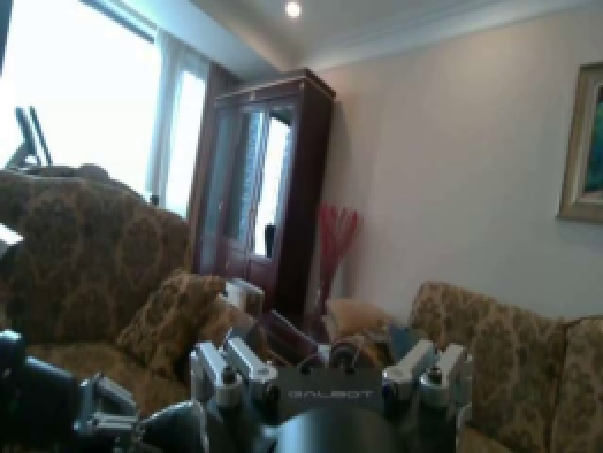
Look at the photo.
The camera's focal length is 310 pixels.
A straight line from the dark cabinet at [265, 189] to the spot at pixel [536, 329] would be 2.22 m long.
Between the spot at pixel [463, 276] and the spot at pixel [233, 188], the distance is 2.34 m.
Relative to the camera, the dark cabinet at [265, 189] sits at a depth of 2.96 m.
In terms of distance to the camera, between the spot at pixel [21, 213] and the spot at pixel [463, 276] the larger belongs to the spot at pixel [463, 276].
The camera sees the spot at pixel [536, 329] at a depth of 1.51 m.
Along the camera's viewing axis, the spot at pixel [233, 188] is 3.36 m out.
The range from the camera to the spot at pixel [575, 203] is 1.67 m.
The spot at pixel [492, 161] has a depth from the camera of 1.99 m.
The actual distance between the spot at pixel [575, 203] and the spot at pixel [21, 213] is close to 2.70 m.
